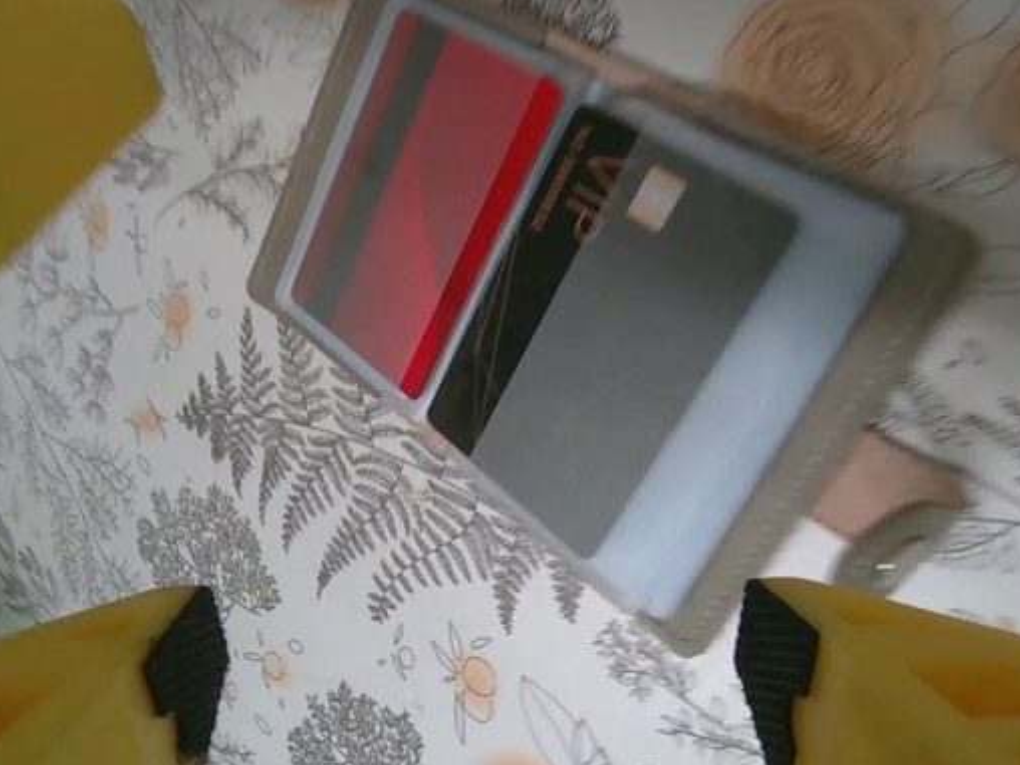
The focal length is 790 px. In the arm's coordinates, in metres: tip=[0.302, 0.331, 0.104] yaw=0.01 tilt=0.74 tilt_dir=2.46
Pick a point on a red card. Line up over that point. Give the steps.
Red card: pixel (426, 211)
Spot straight below the gripper: (704, 491)
Offset right in the image ~ -0.068 m
Offset up in the image ~ 0.063 m
Image right, in the arm's axes = (cos(yaw), sin(yaw)) = (cos(0.01), sin(0.01)) = (1.000, 0.010)
Image up, in the arm's axes = (-sin(yaw), cos(yaw)) = (-0.010, 1.000)
Move = offset right * image right + offset up * image up = -0.068 * (1.000, 0.010) + 0.063 * (-0.010, 1.000) = (-0.069, 0.062) m
New position = tip + move = (0.302, 0.331) + (-0.069, 0.062) = (0.233, 0.393) m
Distance to move = sqrt((-0.069)**2 + 0.062**2) = 0.093 m
Lined up before the move (within 0.02 m)? 0.093 >= 0.02, so no
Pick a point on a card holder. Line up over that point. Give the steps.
Card holder: pixel (832, 330)
Spot straight below the gripper: (704, 491)
Offset right in the image ~ 0.024 m
Offset up in the image ~ 0.033 m
Image right, in the arm's axes = (cos(yaw), sin(yaw)) = (cos(0.01), sin(0.01)) = (1.000, 0.010)
Image up, in the arm's axes = (-sin(yaw), cos(yaw)) = (-0.010, 1.000)
Move = offset right * image right + offset up * image up = 0.024 * (1.000, 0.010) + 0.033 * (-0.010, 1.000) = (0.024, 0.033) m
New position = tip + move = (0.302, 0.331) + (0.024, 0.033) = (0.326, 0.364) m
Distance to move = sqrt(0.024**2 + 0.033**2) = 0.041 m
Lined up before the move (within 0.02 m)? 0.041 >= 0.02, so no
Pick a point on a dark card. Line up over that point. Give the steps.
Dark card: pixel (629, 340)
Spot straight below the gripper: (704, 491)
Offset right in the image ~ -0.016 m
Offset up in the image ~ 0.031 m
Image right, in the arm's axes = (cos(yaw), sin(yaw)) = (cos(0.01), sin(0.01)) = (1.000, 0.010)
Image up, in the arm's axes = (-sin(yaw), cos(yaw)) = (-0.010, 1.000)
Move = offset right * image right + offset up * image up = -0.016 * (1.000, 0.010) + 0.031 * (-0.010, 1.000) = (-0.016, 0.031) m
New position = tip + move = (0.302, 0.331) + (-0.016, 0.031) = (0.286, 0.362) m
Distance to move = sqrt((-0.016)**2 + 0.031**2) = 0.035 m
Lined up before the move (within 0.02 m)? 0.035 >= 0.02, so no
